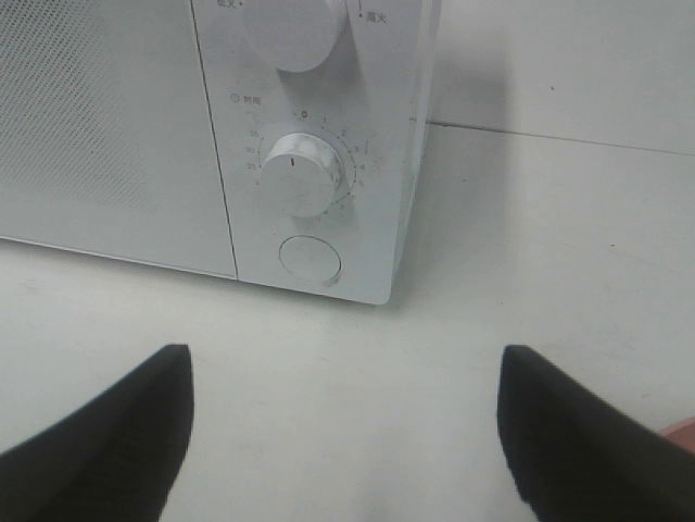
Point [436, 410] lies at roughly 28.8 centimeters from the camera.
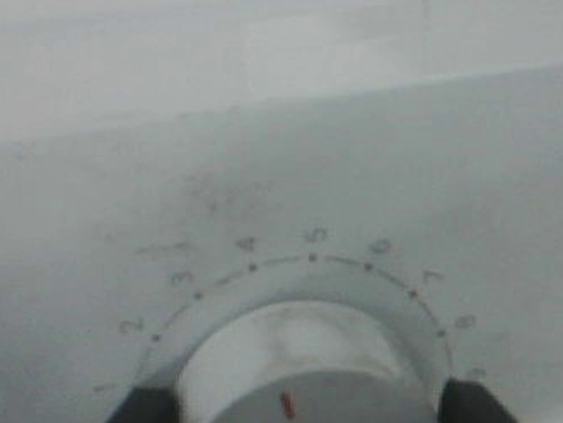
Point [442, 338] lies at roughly 12.5 centimeters from the camera.
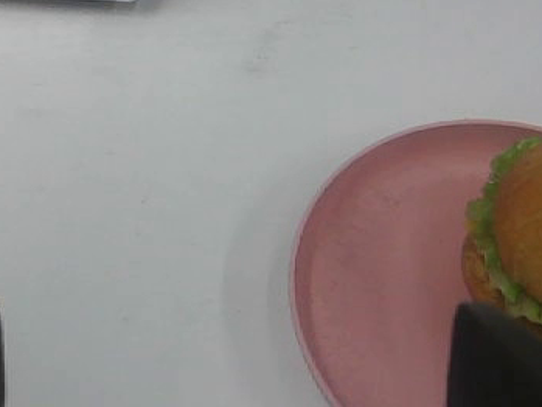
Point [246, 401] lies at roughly 37.0 centimeters from the camera.
